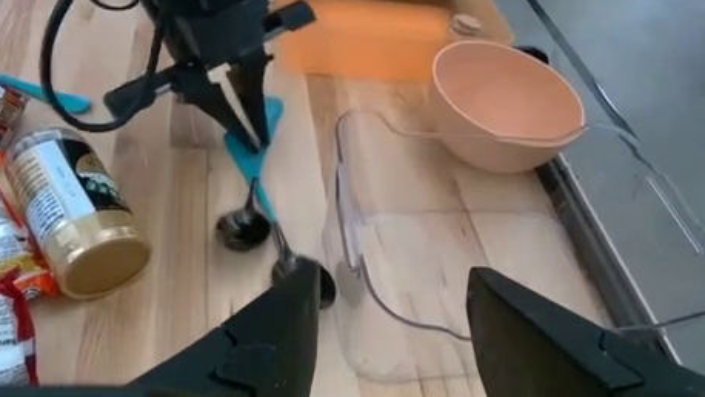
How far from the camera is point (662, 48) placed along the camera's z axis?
2.71m

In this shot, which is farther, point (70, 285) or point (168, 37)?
point (168, 37)

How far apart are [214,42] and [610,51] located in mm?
2690

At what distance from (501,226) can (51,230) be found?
35.4cm

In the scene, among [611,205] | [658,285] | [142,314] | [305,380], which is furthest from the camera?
[611,205]

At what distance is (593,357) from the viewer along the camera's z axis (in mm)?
66

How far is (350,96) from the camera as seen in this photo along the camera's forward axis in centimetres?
53.1

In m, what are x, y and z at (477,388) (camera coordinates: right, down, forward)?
(0.089, 0.134, 0.352)

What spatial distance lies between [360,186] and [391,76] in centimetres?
16.8

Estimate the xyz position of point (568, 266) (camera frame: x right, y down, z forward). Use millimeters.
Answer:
(192, 61, 444)

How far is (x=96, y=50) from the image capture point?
1.606 ft

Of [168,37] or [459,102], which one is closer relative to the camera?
[168,37]

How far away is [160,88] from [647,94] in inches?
99.94

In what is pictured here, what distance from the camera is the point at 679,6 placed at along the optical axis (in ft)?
10.25

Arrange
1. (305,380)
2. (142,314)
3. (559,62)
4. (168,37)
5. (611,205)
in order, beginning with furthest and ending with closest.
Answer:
(559,62)
(611,205)
(168,37)
(142,314)
(305,380)

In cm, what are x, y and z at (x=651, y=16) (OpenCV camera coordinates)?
(176.0, -107.2, 293.8)

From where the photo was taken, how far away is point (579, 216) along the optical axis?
1.522 ft

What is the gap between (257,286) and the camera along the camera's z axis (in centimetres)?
36.6

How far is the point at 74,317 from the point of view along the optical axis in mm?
321

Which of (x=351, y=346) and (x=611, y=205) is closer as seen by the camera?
(x=351, y=346)

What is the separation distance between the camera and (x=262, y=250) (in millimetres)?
386

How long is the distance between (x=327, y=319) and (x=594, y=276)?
0.24m

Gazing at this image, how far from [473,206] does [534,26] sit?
241.0cm
